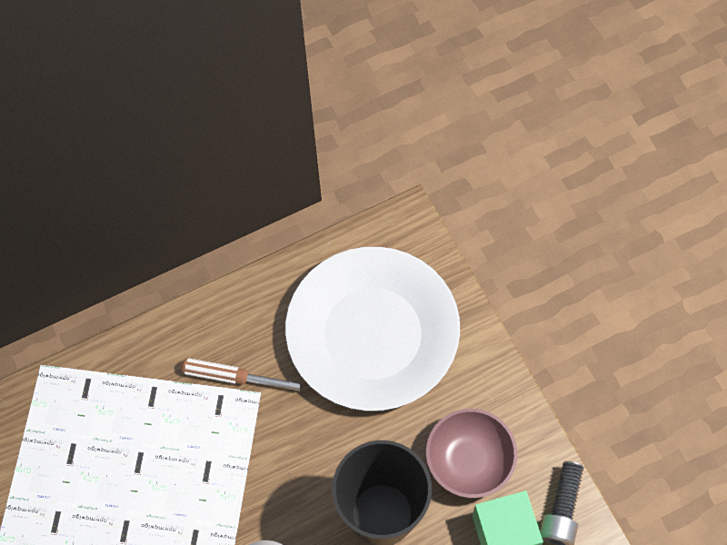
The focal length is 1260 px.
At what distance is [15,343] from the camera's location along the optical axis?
186.0 centimetres

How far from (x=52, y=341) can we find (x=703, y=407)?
3.118 feet

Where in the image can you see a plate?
(373,328)

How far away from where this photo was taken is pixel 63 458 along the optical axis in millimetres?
1154

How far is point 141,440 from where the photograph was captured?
1.159m

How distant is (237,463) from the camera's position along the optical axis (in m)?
1.150

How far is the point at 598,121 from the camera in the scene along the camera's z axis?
1987 millimetres

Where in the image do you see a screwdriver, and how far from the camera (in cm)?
(231, 374), 116.7 cm

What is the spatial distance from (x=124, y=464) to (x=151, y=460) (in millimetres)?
25

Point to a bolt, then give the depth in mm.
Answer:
(563, 507), 1104 mm

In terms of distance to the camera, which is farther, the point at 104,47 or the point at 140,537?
the point at 104,47

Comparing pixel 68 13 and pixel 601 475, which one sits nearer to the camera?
pixel 68 13

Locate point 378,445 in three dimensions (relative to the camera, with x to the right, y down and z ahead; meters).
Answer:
(0.012, 0.144, 1.053)

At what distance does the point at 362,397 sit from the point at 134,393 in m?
0.213

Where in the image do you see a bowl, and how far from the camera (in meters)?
(472, 452), 1.146 meters

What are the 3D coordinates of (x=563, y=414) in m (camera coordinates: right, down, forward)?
(0.286, 0.203, 1.805)

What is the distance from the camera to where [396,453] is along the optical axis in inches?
41.86

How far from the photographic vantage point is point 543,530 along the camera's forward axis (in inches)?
43.26

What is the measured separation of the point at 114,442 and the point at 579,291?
913mm

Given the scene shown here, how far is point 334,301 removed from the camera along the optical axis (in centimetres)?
120.3

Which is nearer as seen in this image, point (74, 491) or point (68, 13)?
point (74, 491)
